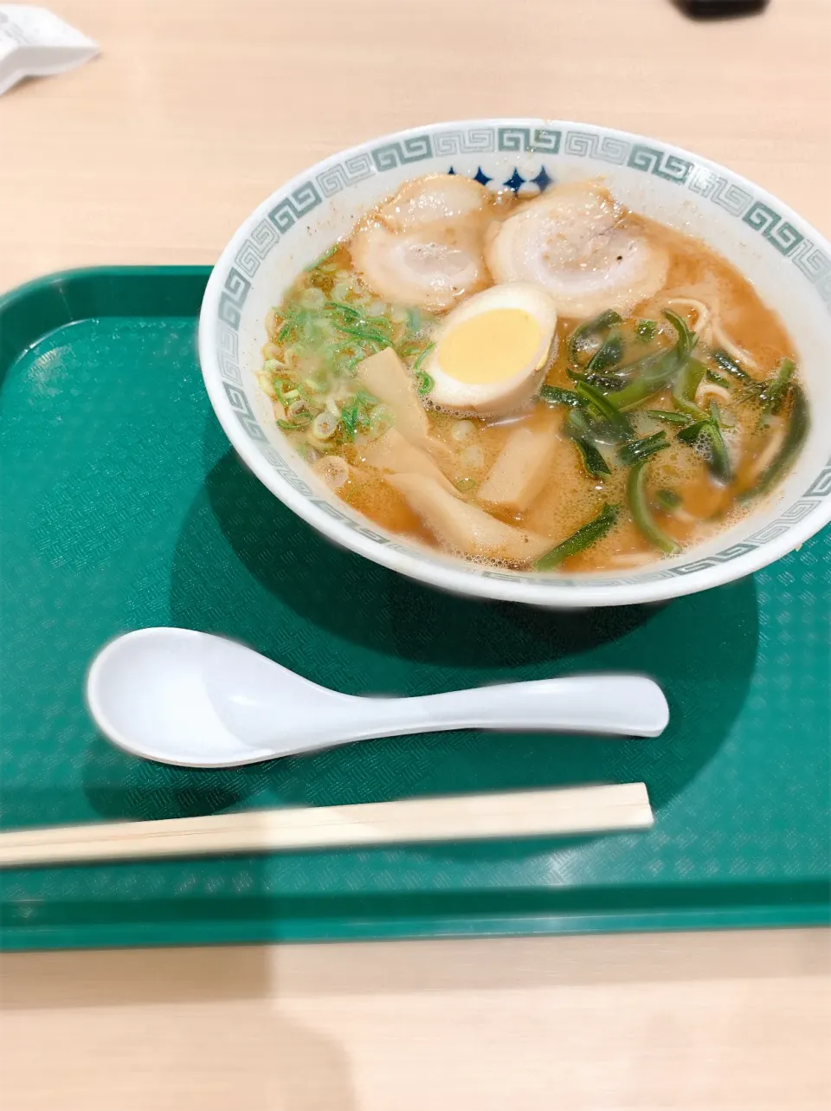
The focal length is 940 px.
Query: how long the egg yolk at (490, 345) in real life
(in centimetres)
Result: close to 3 cm
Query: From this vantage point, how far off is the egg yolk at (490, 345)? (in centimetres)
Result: 31 cm, roughly.
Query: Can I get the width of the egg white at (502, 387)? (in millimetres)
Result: That'd be about 37 mm.
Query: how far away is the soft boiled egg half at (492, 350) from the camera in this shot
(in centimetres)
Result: Its depth is about 31 cm.
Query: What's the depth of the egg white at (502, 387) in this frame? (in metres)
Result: I'd estimate 0.30 m.
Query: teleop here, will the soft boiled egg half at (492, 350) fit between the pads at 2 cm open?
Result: no
